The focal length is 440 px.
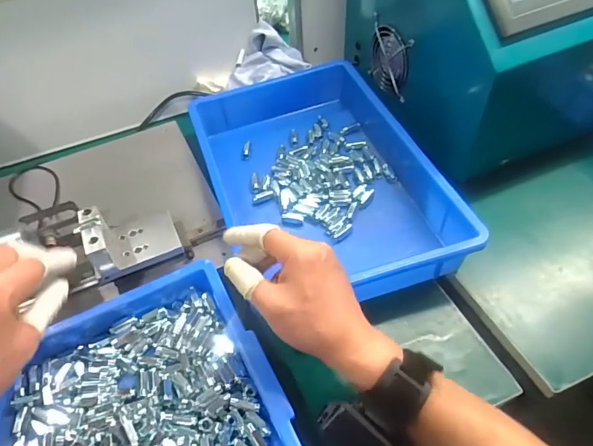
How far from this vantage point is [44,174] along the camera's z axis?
0.588 metres

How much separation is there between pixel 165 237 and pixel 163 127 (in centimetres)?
24.8

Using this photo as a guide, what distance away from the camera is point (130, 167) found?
588mm

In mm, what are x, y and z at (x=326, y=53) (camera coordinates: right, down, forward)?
(45, -267, 713)

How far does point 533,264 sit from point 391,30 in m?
0.331

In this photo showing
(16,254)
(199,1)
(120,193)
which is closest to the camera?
(16,254)

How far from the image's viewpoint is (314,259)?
353 millimetres

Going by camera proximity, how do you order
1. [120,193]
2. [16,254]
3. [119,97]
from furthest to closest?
[119,97] > [120,193] > [16,254]

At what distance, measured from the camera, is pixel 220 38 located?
0.672 metres

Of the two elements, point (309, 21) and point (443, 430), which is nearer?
point (443, 430)

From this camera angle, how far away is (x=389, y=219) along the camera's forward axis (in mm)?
541

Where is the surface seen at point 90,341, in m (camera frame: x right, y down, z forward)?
(-0.217, 0.125, 0.448)

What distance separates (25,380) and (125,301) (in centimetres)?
12.4

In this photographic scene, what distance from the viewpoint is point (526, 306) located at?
0.462 metres

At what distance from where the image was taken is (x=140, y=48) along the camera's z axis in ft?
2.211

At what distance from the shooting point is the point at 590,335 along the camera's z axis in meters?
0.437

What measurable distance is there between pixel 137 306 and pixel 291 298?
19.7 cm

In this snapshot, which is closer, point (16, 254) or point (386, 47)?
point (16, 254)

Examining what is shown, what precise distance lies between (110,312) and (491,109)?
44.7 centimetres

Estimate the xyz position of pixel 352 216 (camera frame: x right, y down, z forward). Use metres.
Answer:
(0.066, -0.007, 0.541)

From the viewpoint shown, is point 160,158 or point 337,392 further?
point 160,158

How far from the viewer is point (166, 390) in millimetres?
394

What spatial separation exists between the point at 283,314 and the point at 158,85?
1.752 feet
